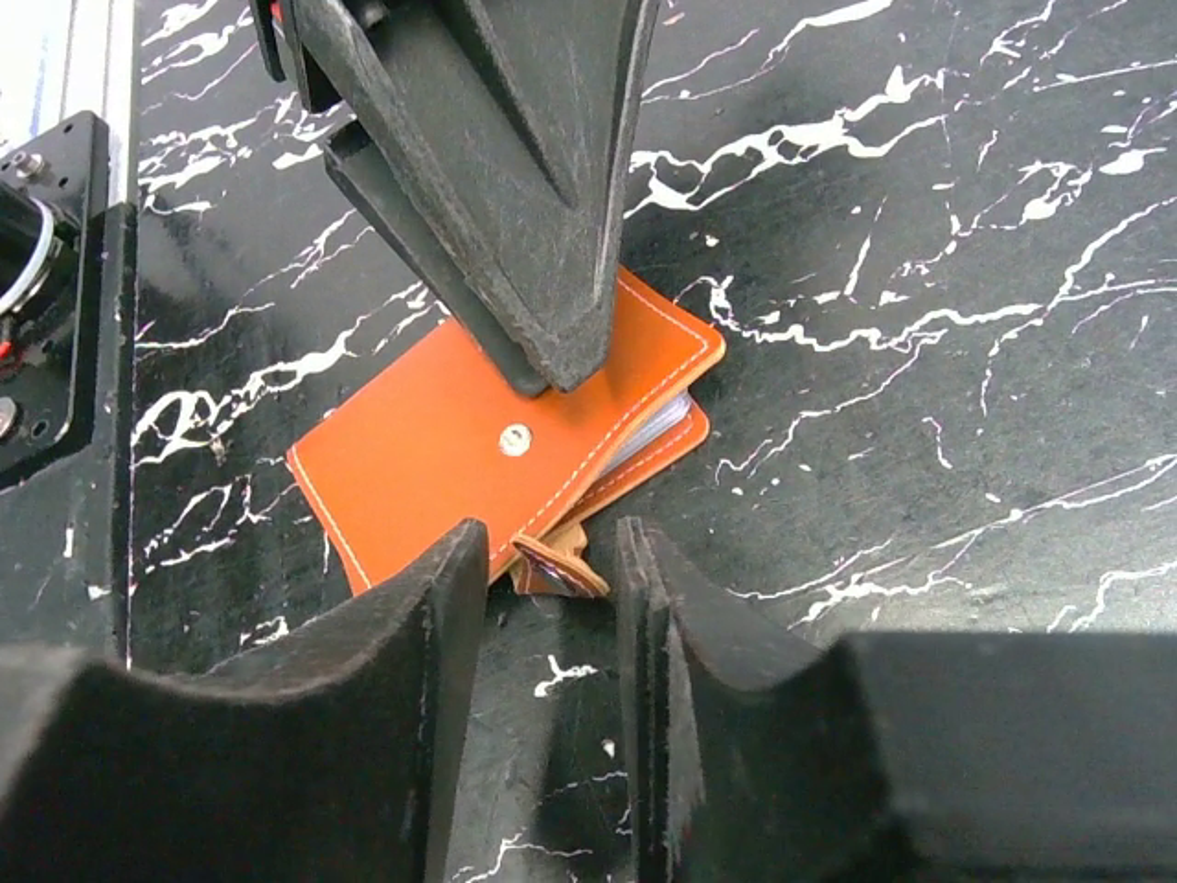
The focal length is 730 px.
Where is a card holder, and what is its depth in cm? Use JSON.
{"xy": [434, 446], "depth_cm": 18.4}
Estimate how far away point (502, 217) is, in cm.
13.3
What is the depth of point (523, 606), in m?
0.181
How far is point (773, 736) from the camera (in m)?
0.049
